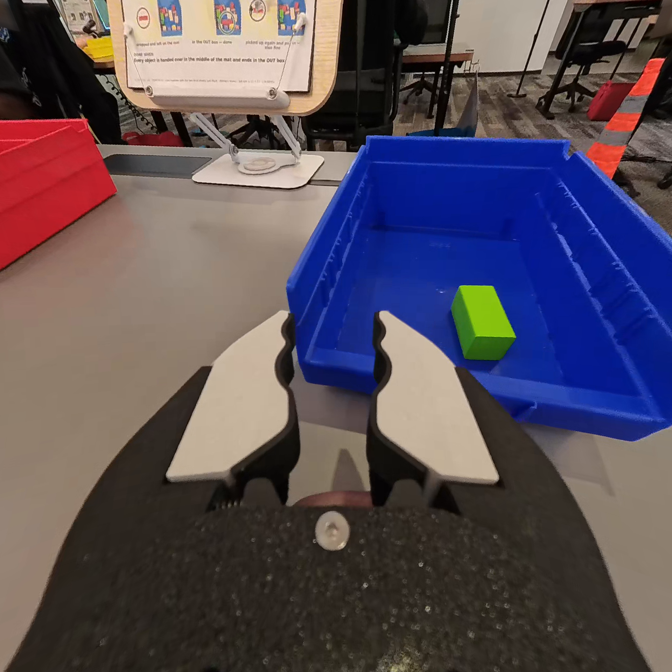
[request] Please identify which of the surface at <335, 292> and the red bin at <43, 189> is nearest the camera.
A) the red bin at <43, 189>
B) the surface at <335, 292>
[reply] B
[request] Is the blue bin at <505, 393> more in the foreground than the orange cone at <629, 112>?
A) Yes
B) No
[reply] A
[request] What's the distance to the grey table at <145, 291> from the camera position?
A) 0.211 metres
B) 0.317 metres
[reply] B
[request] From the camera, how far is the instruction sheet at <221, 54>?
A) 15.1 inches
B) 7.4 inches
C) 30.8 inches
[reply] A
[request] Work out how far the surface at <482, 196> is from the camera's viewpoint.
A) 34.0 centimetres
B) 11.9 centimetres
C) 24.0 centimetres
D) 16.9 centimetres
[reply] A
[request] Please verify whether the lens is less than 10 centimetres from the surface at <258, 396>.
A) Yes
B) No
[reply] A
